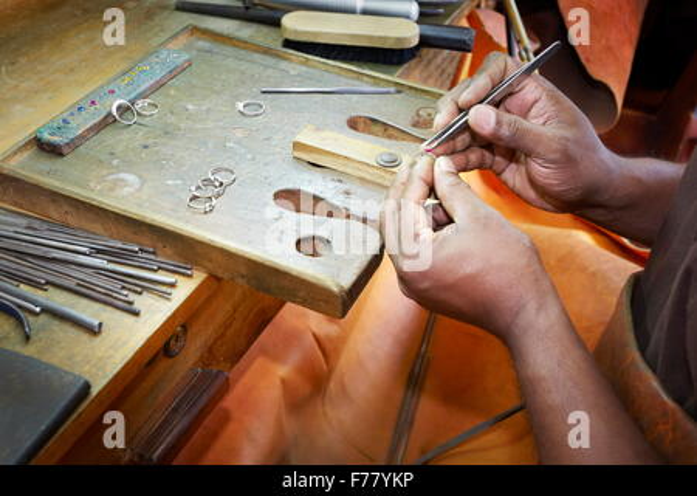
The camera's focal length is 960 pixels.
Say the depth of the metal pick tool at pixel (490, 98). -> around 28.1 in
